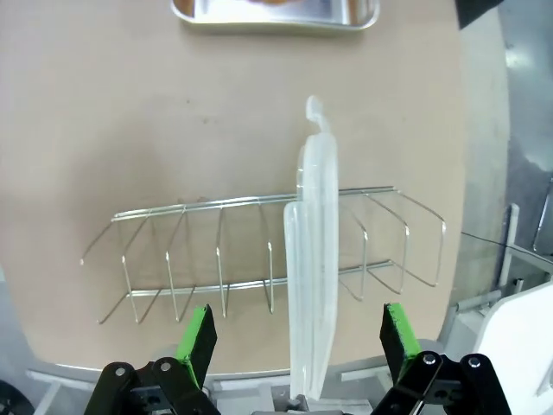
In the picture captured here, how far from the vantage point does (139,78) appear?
0.885ft

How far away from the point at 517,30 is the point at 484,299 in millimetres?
1574

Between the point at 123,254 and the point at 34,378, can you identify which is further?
the point at 34,378

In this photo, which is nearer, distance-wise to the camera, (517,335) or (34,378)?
(517,335)

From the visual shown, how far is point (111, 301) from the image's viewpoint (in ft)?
1.04

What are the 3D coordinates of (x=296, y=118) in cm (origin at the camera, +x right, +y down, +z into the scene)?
(2.0, -9.5, 29.9)

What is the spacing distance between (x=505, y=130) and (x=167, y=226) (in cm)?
167.6

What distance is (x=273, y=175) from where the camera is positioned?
1.014 feet

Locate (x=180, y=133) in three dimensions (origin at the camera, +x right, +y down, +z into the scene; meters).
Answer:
(-0.094, -0.080, 0.288)

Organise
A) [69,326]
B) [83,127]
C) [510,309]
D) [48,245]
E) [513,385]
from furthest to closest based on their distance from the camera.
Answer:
[513,385], [510,309], [69,326], [48,245], [83,127]

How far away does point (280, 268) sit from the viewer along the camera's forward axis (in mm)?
333

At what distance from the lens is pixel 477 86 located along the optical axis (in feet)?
3.96

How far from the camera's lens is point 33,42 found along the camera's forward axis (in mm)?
238

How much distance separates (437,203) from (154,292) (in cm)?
34.2

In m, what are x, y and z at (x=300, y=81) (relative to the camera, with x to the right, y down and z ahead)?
(0.023, -0.132, 0.291)

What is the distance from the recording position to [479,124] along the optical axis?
1.25 meters

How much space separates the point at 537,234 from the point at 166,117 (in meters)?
2.08

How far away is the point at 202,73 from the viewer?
277mm

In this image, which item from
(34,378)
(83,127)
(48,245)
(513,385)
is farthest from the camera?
(34,378)

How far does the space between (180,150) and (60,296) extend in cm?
23.6

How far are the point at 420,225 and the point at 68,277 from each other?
1.375 feet

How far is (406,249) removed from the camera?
0.34m
